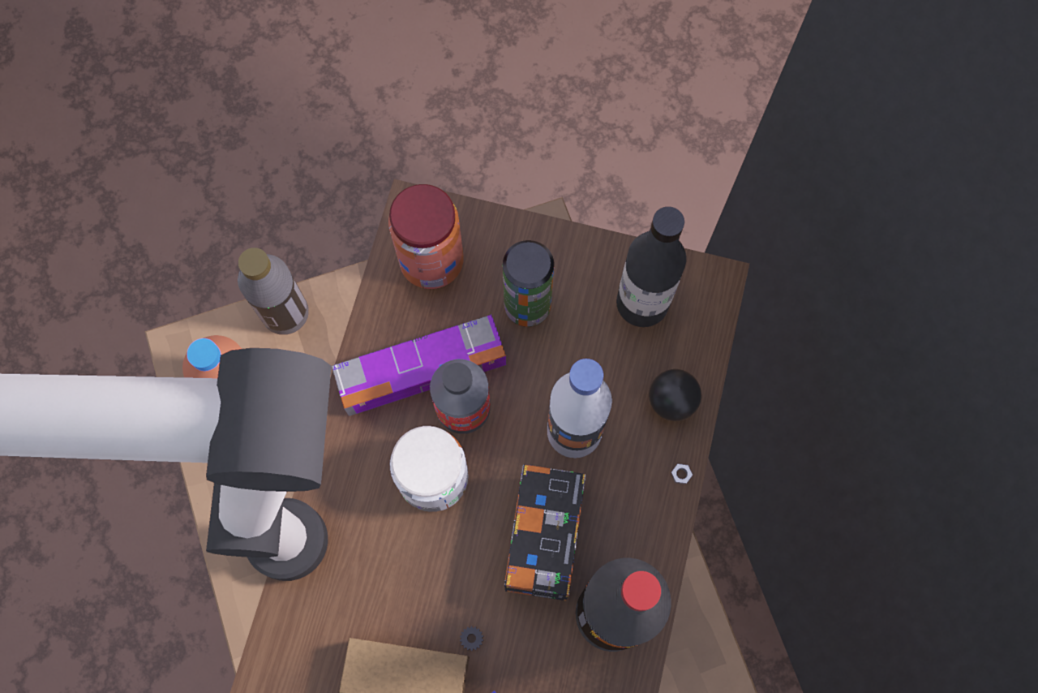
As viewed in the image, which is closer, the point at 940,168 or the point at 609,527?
the point at 940,168

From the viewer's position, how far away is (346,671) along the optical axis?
1109 millimetres

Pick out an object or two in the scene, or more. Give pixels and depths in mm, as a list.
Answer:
- jar [429, 468]: 1115 mm
- box [545, 532]: 1114 mm

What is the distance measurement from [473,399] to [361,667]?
0.288 metres

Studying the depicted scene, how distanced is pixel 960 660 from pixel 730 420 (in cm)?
69.0

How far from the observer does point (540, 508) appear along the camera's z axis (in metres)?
1.121

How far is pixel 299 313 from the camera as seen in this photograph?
1.228 m

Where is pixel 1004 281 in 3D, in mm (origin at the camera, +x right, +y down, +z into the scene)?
(399, -53, 917)

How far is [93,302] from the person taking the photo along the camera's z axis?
7.348 ft

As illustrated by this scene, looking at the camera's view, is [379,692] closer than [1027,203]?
No

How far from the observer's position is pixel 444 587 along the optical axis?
1.175 metres

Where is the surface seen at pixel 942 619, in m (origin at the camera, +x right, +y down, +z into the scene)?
(0.485, 0.312, 1.276)

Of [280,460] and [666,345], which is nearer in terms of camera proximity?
[280,460]

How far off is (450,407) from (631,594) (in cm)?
32.9

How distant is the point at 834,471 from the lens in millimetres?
1469

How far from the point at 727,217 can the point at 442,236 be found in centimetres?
55.8

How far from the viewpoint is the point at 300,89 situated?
2.379 meters

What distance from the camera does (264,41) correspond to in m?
2.413
